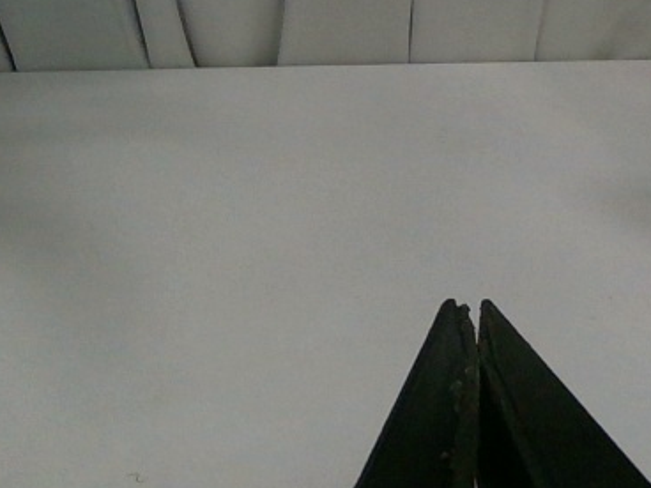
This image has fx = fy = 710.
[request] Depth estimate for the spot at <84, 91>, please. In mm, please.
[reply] 544 millimeters.
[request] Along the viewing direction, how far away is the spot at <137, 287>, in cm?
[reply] 37.1 centimeters.
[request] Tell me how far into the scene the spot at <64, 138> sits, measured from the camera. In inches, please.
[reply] 19.4 inches.
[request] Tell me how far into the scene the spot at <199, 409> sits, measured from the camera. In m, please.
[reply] 0.312 meters.
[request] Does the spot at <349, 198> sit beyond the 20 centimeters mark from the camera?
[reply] Yep.
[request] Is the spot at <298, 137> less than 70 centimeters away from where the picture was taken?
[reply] Yep.
